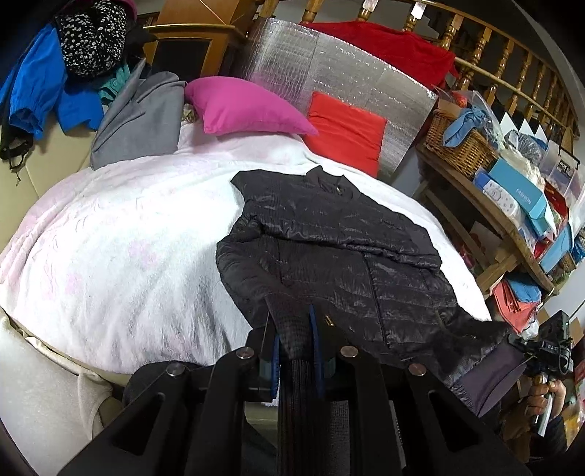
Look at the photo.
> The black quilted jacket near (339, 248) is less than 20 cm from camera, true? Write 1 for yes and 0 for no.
0
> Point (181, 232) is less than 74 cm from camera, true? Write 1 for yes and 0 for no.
1
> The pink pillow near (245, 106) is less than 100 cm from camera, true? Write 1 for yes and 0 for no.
1
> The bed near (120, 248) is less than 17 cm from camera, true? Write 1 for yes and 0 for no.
0
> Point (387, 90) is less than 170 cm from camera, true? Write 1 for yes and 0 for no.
1
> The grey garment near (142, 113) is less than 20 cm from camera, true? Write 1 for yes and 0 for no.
0
